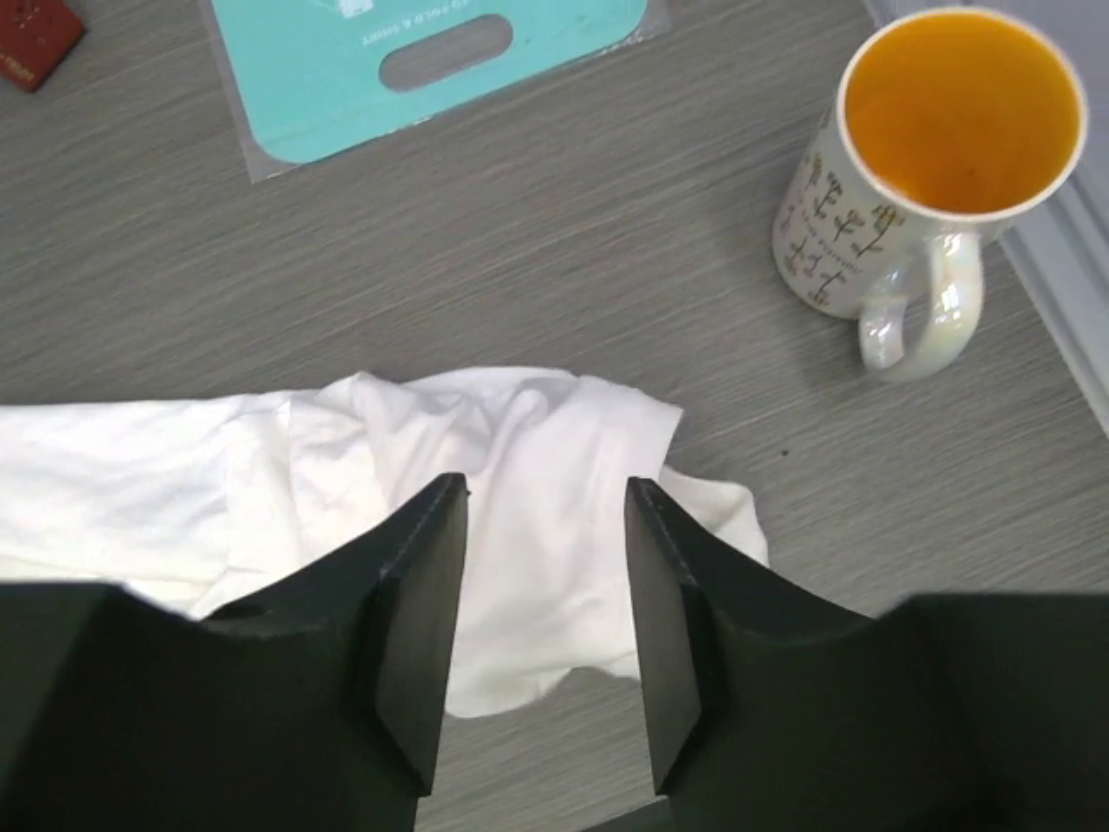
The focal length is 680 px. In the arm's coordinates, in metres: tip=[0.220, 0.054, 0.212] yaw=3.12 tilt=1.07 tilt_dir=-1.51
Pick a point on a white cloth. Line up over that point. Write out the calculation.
White cloth: pixel (191, 503)
Going straight down, the gripper lands at: (591, 521)
Gap right in the image ≈ -0.200 m
Gap up in the image ≈ 0.009 m
Image right, in the arm's axes = (cos(yaw), sin(yaw)) = (cos(3.12), sin(3.12)) = (-1.000, 0.022)
Image up, in the arm's axes = (-sin(yaw), cos(yaw)) = (-0.022, -1.000)
Move = gap right * image right + gap up * image up = -0.200 * (-1.000, 0.022) + 0.009 * (-0.022, -1.000) = (0.200, -0.013) m
Goal = tip + move = (0.220, 0.054) + (0.200, -0.013) = (0.420, 0.041) m
Distance to move = sqrt(0.200^2 + (-0.013)^2) = 0.200 m
Already lined up (within 0.02 m)? 0.200 >= 0.02, so no
